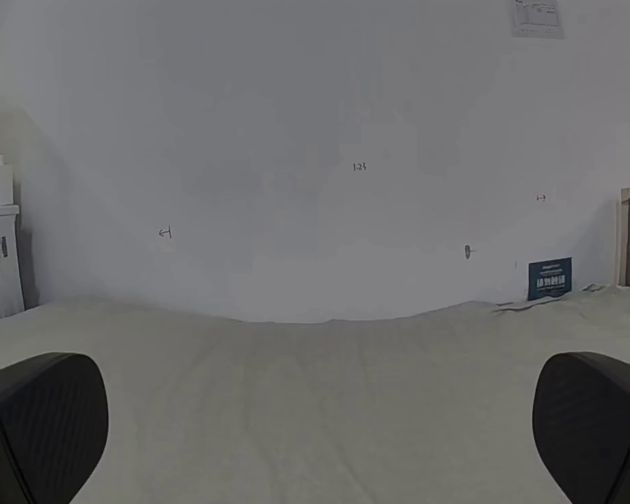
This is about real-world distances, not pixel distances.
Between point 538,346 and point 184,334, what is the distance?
2.932ft

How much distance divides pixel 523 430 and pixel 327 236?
0.794 meters

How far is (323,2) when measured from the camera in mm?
1055

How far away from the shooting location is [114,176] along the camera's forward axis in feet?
3.955

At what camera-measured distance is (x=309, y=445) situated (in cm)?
56.4

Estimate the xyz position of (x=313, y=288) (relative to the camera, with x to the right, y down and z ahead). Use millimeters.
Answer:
(-4, 117, 1211)

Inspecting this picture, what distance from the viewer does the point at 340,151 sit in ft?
3.736

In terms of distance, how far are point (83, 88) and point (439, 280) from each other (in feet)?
4.673

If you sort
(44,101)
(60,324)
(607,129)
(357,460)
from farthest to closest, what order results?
1. (44,101)
2. (607,129)
3. (60,324)
4. (357,460)

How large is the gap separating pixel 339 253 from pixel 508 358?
59.2 cm

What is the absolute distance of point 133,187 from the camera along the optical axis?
120.6 centimetres

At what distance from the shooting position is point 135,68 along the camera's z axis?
1135mm

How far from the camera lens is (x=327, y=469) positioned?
50.7 centimetres

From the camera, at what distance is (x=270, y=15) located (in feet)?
3.527

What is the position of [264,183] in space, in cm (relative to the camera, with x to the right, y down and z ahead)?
(-15.6, -21.1, 117.0)

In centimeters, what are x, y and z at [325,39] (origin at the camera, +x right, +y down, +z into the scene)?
(3.4, -66.5, 107.9)

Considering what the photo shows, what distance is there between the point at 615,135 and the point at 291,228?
1.201m

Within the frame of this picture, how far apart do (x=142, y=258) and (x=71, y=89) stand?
2.296 feet

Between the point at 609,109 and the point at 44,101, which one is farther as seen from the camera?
the point at 44,101

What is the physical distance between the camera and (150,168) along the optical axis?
3.906ft

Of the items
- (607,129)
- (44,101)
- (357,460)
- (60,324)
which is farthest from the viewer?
(44,101)

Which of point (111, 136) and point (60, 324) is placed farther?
point (111, 136)

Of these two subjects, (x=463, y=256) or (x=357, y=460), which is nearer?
(x=357, y=460)
